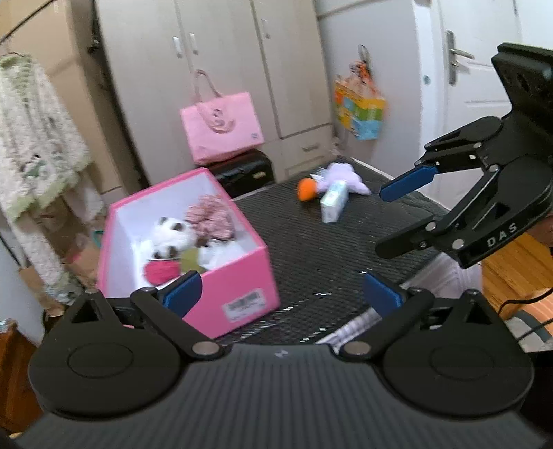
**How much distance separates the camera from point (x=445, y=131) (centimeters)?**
~85.8 cm

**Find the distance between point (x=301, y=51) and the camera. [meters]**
~1.128 m

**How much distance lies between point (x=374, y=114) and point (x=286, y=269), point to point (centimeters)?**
~86.0 cm

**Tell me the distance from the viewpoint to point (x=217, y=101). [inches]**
~40.3 in

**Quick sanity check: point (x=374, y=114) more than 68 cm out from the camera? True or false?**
true

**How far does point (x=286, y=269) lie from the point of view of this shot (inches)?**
~14.9 in

